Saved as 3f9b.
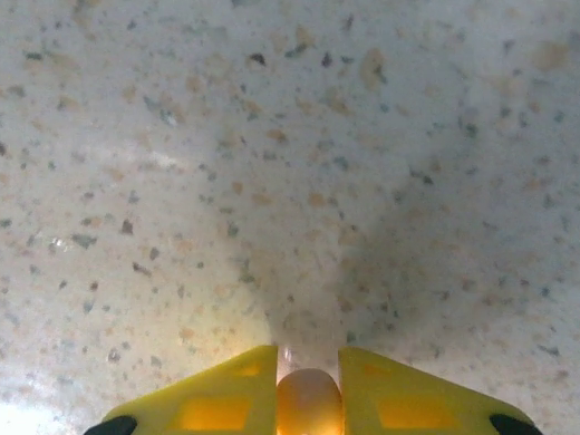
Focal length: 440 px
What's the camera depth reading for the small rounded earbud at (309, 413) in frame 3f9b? 0.082 metres
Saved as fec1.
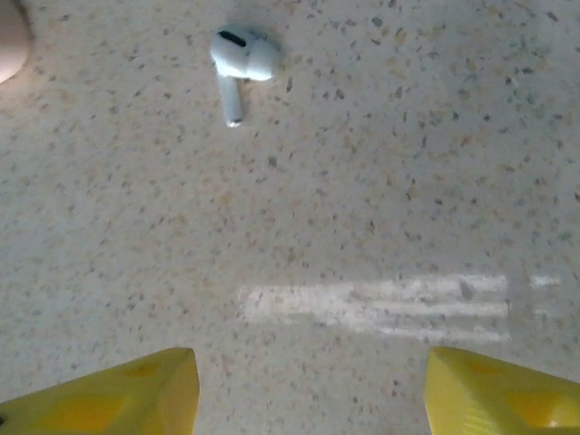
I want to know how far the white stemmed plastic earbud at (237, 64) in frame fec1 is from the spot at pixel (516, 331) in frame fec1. 0.130 metres
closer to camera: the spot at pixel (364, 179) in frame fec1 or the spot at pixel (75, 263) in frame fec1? The spot at pixel (364, 179) in frame fec1
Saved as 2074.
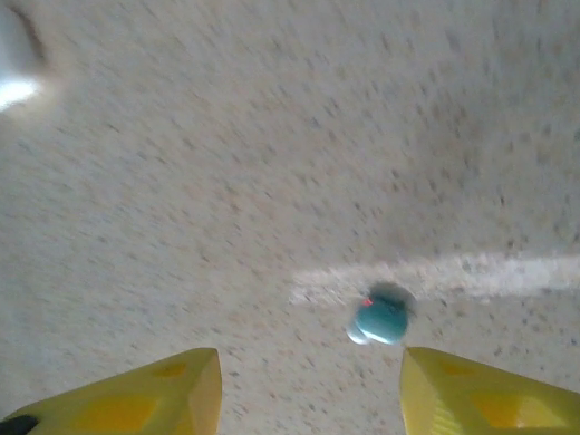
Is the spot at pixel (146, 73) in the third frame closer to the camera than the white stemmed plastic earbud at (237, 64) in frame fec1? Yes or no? No
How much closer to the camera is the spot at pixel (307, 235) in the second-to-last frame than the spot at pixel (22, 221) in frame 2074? 0.131 metres
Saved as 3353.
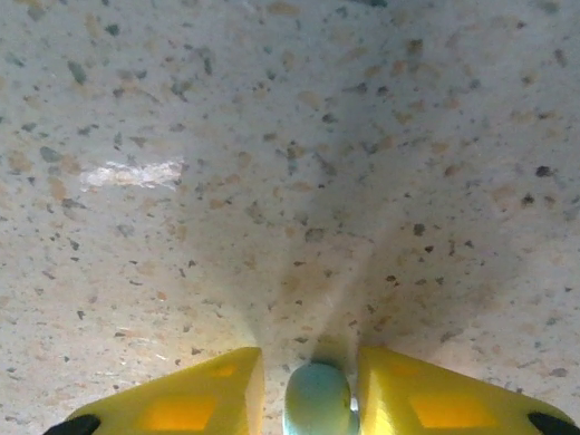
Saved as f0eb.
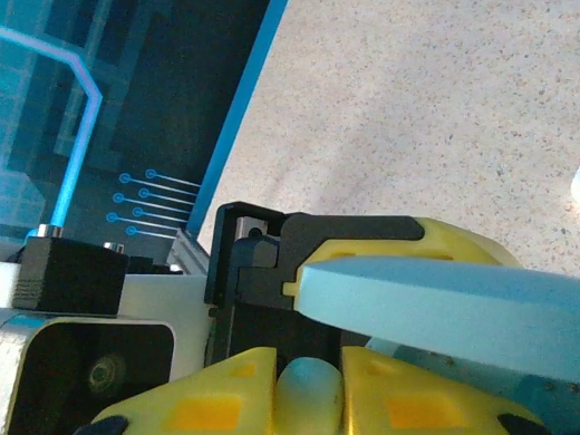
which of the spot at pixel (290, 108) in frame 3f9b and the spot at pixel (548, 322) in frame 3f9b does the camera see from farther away The spot at pixel (548, 322) in frame 3f9b
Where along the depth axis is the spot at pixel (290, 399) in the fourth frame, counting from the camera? 0.090 metres
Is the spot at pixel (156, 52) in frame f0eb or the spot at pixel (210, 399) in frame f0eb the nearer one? The spot at pixel (210, 399) in frame f0eb
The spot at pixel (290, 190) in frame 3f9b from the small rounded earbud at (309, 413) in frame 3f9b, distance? 0.042 metres
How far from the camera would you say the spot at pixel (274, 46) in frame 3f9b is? 0.060 metres
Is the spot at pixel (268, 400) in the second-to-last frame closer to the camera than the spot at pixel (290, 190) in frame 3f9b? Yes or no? No
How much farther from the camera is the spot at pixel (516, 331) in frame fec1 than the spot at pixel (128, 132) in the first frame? 0.077 metres
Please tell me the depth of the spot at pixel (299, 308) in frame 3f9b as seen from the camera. 0.089 metres
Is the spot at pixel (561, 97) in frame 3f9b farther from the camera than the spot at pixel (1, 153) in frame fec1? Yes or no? No
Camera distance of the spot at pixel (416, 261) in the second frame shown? 0.152 metres
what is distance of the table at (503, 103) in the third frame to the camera 0.137 metres
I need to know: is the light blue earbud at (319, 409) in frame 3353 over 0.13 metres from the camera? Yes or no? No
